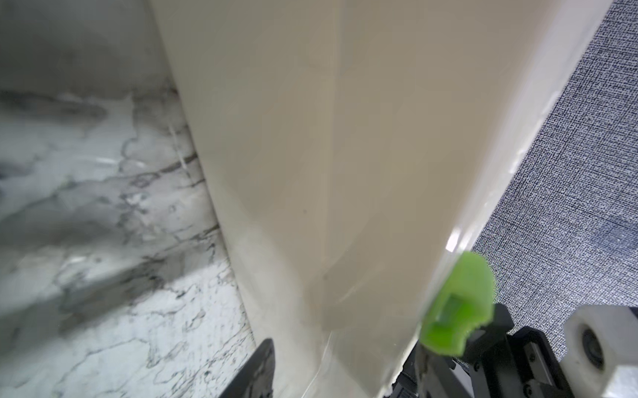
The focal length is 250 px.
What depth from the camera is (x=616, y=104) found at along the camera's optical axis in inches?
15.96

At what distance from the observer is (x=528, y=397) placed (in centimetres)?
15.1

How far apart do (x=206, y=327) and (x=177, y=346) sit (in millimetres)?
12

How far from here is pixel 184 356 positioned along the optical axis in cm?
11.1

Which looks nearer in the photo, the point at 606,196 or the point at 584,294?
the point at 606,196

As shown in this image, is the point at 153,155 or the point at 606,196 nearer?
the point at 153,155

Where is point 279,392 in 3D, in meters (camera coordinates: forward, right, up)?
(0.154, -0.024, -0.114)

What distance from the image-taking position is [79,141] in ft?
0.190

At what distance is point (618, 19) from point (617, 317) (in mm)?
566

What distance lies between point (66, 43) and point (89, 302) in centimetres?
5.9

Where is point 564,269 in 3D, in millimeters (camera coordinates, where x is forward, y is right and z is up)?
(496, 544, -145)

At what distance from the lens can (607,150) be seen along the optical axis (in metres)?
0.422

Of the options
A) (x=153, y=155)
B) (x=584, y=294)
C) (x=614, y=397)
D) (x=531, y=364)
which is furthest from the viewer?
(x=584, y=294)

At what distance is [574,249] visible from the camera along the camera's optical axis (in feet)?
1.570

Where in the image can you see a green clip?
[457, 310]

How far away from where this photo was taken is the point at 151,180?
0.072 meters

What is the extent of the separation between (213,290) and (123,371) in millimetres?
35

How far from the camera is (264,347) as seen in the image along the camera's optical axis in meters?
0.086
